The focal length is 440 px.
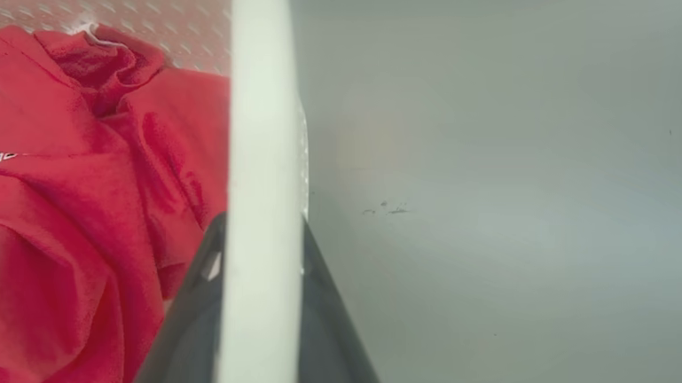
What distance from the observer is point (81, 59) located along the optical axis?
185 mm

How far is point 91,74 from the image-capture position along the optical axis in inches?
7.28

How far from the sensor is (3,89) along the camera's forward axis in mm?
164

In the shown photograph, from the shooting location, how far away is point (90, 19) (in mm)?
187

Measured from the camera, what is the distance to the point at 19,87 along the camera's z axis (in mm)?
166
